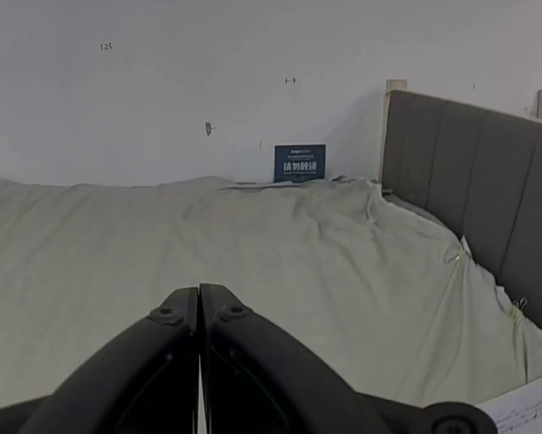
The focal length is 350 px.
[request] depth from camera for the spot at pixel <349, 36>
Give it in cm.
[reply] 105.2 cm
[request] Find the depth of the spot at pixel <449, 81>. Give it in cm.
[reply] 115.9 cm
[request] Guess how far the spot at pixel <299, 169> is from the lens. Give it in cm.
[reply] 121.5 cm
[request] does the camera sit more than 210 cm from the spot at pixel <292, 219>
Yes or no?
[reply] No
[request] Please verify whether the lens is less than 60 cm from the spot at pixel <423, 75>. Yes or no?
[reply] No
